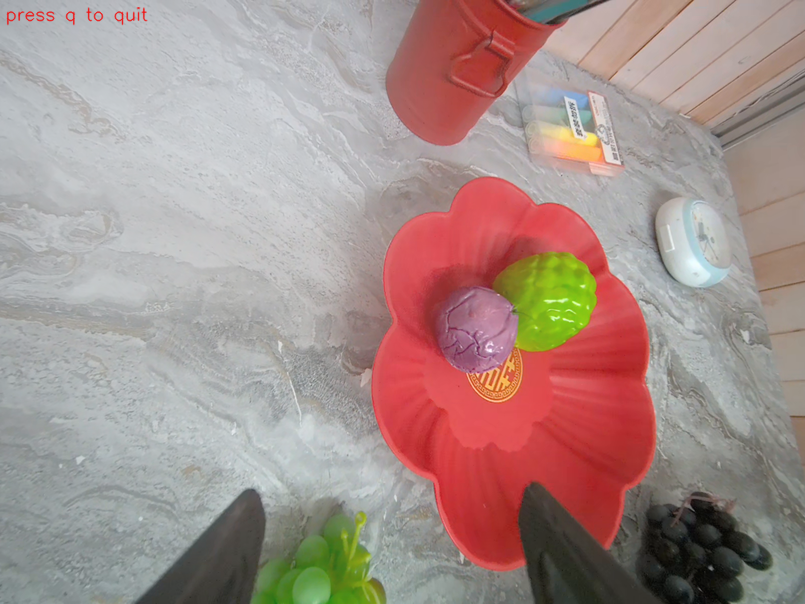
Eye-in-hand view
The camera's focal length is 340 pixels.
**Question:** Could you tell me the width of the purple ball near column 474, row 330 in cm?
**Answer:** 5.5 cm, roughly.

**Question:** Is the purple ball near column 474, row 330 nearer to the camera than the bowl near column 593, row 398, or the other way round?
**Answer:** The purple ball is closest.

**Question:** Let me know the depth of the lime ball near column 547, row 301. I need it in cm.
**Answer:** Around 23.9 cm.

